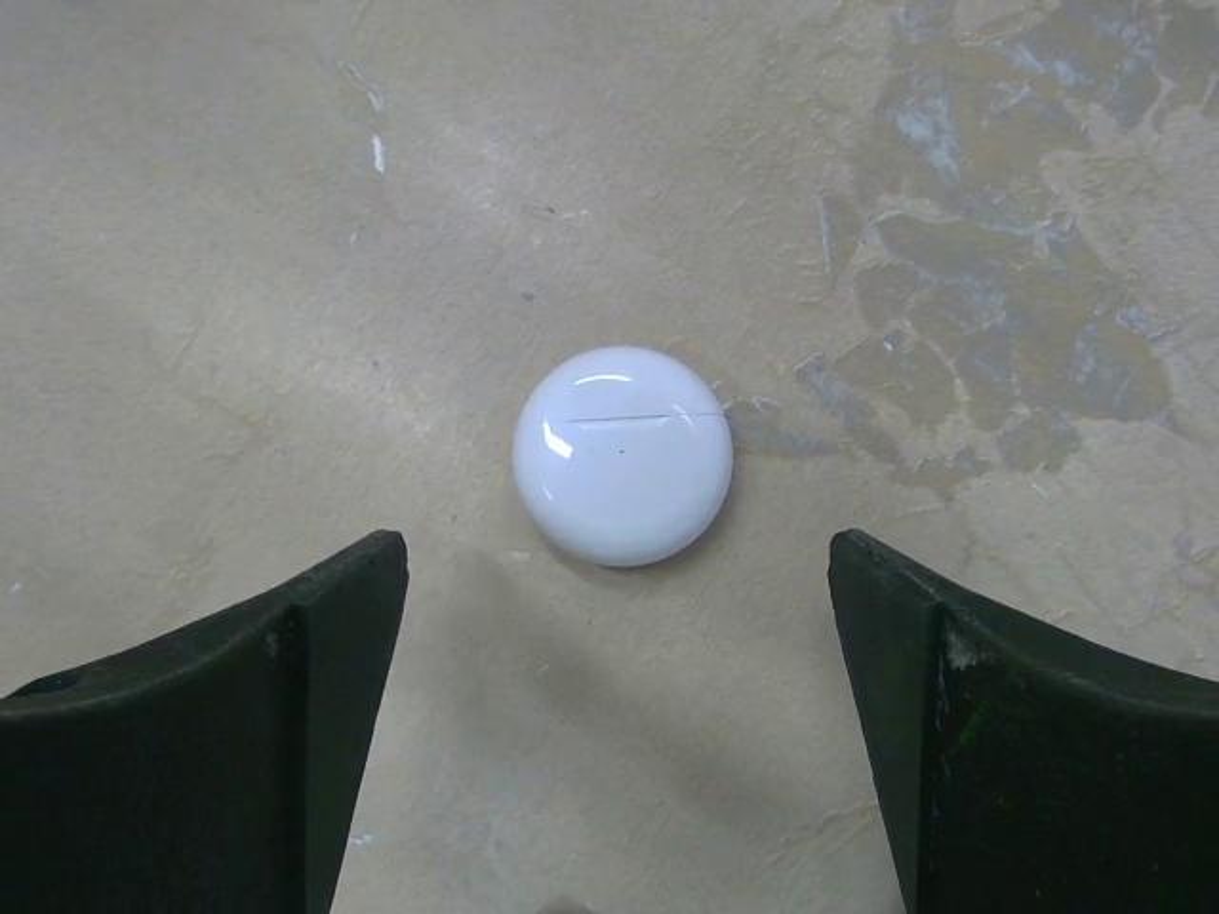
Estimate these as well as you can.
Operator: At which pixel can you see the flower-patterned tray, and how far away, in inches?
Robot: I can't see the flower-patterned tray here.
